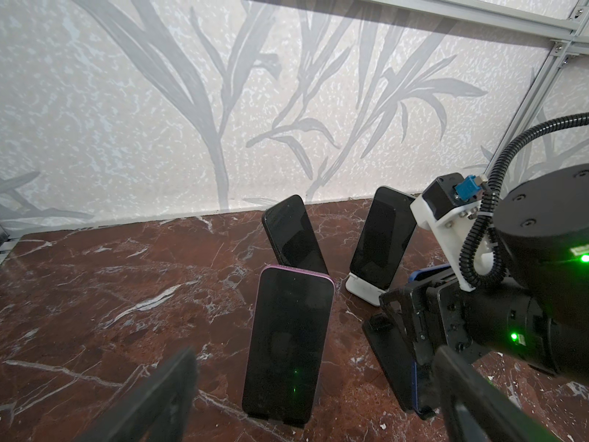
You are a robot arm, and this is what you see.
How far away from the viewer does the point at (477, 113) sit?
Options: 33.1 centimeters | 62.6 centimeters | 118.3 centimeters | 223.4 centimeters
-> 62.6 centimeters
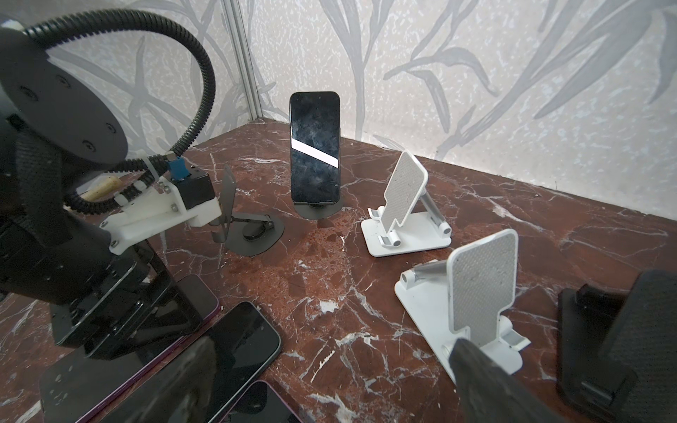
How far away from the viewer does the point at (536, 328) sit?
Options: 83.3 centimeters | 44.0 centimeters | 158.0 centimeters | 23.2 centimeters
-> 23.2 centimeters
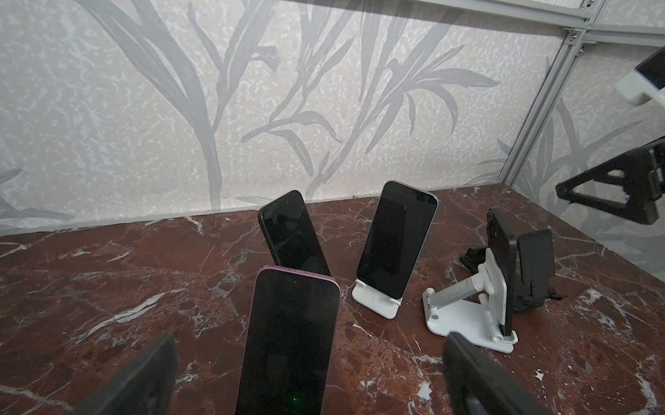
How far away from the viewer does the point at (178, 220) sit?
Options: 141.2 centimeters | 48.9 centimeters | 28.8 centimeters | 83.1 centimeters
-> 48.9 centimeters
